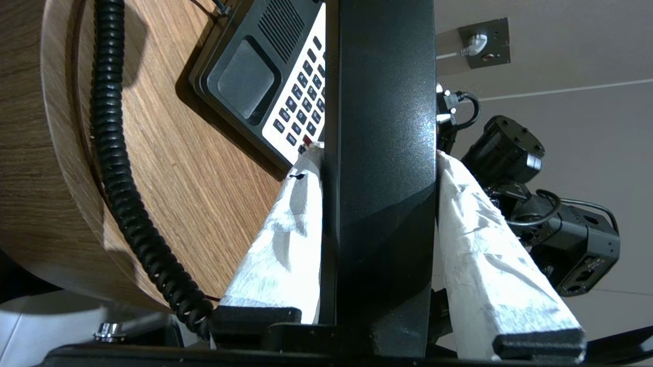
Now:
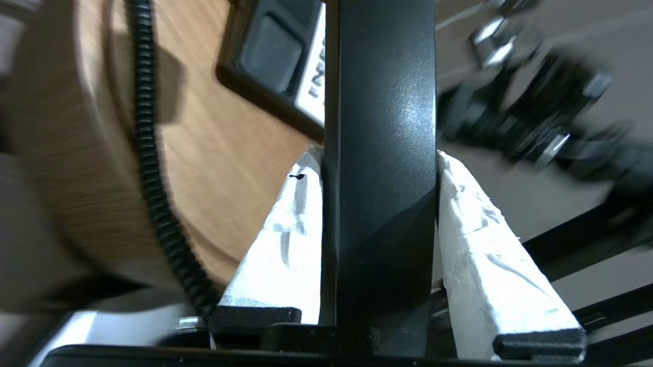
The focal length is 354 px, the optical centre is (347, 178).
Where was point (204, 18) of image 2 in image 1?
[185, 25]
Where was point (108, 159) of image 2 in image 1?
[55, 163]
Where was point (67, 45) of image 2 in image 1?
[29, 33]
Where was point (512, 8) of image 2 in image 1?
[483, 62]
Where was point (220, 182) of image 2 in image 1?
[176, 197]
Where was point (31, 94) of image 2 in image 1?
out of view
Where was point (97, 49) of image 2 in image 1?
[64, 43]
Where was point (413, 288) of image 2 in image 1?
on the gripper
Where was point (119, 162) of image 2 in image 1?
[68, 168]
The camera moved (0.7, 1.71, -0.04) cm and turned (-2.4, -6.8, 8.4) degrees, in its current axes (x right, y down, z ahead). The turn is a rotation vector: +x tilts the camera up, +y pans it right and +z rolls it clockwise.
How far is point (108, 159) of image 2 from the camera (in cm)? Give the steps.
Match in image 1: (55, 163)
Lens distortion: small
Corrected for the turn = (55, 163) rotated by (2.4, 6.8, -8.4) degrees = (119, 186)
Disparity in y = 186 − 159 = 27 px
Pixels from centre = 186 − 178 = 8 px
Depth = (focal length × move down − pixels from centre × move ahead) / disparity = (354 × 1.71 − 8 × (-0.04)) / 27 = (605.34 − (-0.32)) / 27 = 605.66 / 27 = 22.4 cm
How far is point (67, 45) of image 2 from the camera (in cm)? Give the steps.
Match in image 1: (29, 33)
Lens distortion: small
Corrected for the turn = (29, 33) rotated by (2.4, 6.8, -8.4) degrees = (77, 72)
Disparity in y = 72 − 45 = 27 px
Pixels from centre = 72 − 178 = -106 px
Depth = (focal length × move down − pixels from centre × move ahead) / disparity = (354 × 1.71 − (-106) × (-0.04)) / 27 = (605.34 − 4.24) / 27 = 601.1 / 27 = 22.3 cm
